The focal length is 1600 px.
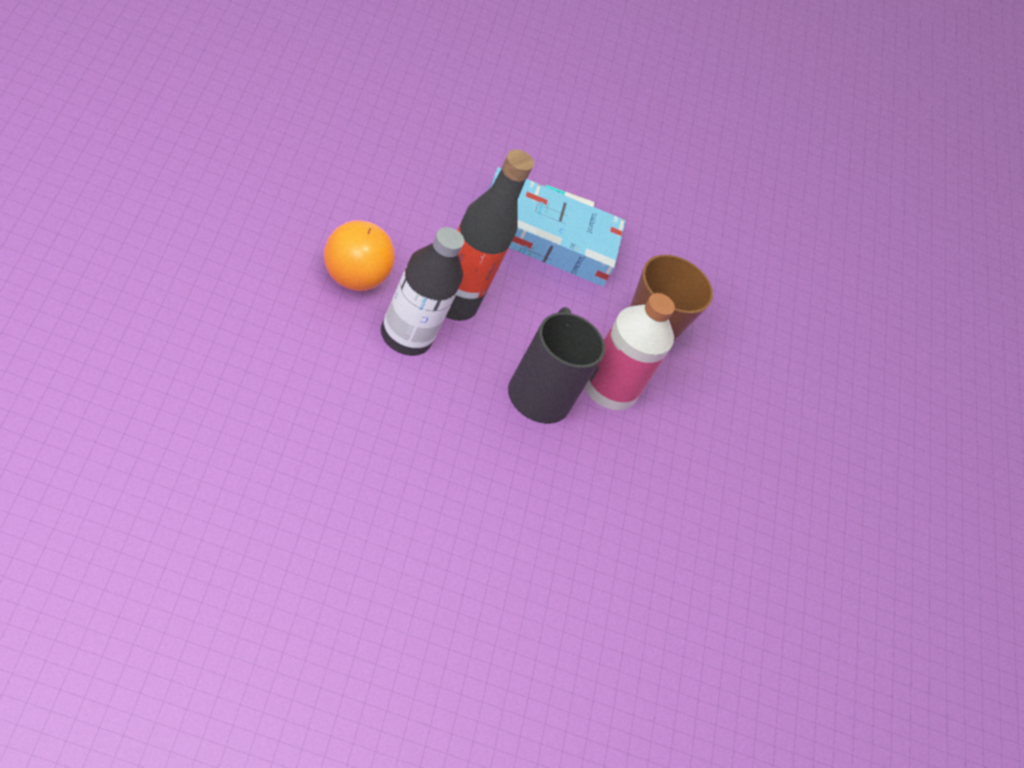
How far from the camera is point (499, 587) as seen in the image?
161.7 cm

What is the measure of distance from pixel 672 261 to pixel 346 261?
1.301 ft

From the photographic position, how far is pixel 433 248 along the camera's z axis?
1675mm

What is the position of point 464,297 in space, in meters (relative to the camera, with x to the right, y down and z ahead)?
(-0.053, -0.097, 1.793)

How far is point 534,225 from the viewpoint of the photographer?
6.267ft

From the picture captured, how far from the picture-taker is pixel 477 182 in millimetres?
1980

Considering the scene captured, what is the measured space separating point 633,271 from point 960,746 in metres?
0.68

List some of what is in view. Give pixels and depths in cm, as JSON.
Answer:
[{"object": "mug", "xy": [550, 377], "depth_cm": 171.5}]

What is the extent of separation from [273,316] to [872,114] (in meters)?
1.06

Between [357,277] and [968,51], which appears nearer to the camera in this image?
[357,277]

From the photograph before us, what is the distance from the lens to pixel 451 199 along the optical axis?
1945 mm

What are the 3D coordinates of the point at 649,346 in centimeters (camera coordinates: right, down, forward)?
(15.0, -4.1, 174.3)

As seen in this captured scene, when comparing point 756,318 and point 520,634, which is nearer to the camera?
point 520,634

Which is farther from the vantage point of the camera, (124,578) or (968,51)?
(968,51)

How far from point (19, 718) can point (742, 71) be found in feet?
4.67

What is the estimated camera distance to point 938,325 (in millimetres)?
2113

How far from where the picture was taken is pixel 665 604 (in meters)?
1.68

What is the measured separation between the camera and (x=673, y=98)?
87.53 inches
